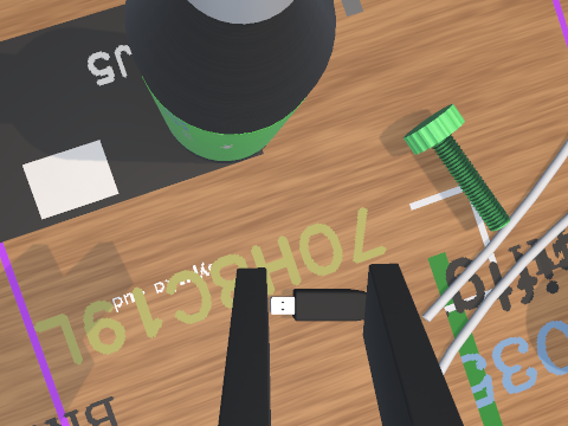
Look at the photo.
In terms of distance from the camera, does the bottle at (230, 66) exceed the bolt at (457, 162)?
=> no
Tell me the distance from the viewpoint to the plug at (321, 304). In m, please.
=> 0.270 m
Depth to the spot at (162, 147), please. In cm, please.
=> 27.1 cm
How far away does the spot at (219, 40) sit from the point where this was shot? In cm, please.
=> 12.4 cm
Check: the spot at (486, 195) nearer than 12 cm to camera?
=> no
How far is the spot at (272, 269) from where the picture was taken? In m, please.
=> 0.279 m
